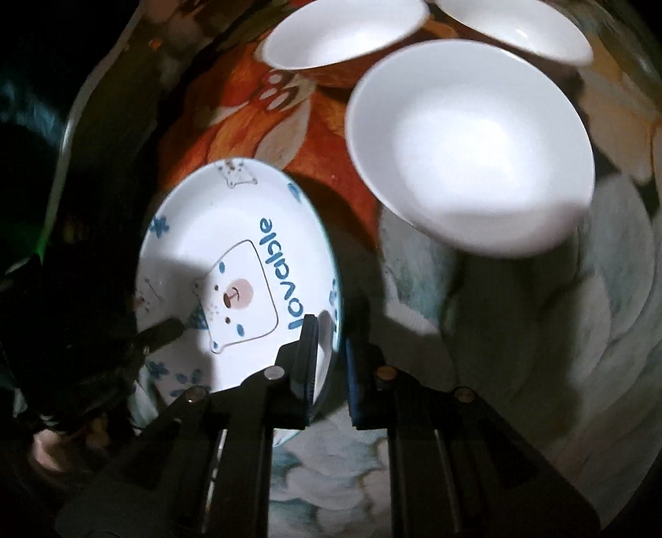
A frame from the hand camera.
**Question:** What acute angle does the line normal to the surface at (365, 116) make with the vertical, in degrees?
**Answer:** 54

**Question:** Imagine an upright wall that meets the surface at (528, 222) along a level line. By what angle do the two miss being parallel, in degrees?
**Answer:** 33

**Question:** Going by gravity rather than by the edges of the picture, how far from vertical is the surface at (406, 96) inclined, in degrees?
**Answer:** 35

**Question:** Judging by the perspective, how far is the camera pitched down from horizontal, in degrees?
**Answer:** 67

